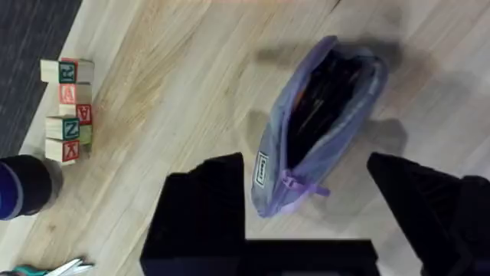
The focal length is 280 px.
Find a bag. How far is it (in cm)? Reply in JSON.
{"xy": [338, 80], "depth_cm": 31.4}
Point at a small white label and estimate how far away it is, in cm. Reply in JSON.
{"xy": [262, 159], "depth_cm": 32.7}
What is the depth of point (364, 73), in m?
0.29
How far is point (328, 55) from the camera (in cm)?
30.7
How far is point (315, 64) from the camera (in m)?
0.26
